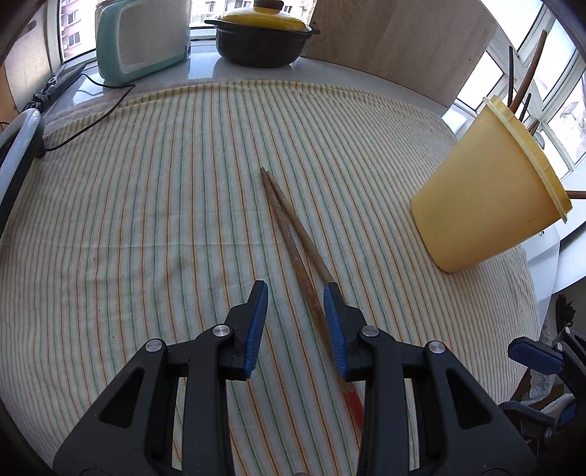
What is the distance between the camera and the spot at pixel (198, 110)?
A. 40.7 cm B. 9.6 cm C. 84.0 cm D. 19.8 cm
D
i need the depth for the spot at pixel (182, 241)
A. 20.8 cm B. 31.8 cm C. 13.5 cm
C
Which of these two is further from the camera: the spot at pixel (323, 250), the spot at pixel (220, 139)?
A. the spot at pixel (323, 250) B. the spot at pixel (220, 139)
B
